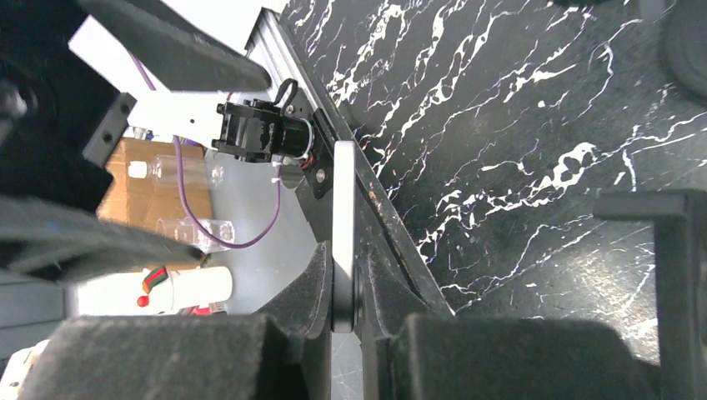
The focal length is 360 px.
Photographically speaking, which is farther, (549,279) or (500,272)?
(500,272)

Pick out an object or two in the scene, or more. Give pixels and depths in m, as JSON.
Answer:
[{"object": "phone", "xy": [344, 208], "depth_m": 0.125}]

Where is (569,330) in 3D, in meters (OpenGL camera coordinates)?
(0.020, -0.012, -0.033)

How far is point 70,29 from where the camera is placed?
16.8 centimetres

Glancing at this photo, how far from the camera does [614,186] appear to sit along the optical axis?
0.281m

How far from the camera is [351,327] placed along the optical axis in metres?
0.119

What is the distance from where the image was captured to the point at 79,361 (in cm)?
3.1

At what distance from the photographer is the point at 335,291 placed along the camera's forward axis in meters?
0.118

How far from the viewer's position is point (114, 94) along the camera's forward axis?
198 millimetres

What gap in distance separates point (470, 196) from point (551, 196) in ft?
0.257

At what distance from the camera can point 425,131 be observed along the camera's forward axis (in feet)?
1.374

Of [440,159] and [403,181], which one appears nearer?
[440,159]

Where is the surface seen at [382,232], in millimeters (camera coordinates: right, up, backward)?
(37, -37, -468)

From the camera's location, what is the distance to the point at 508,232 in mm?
343

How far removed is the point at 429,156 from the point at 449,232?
0.296ft

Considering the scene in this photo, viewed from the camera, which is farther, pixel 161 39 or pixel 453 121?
pixel 453 121

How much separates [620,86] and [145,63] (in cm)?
33.3

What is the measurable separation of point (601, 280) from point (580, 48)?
19.3cm
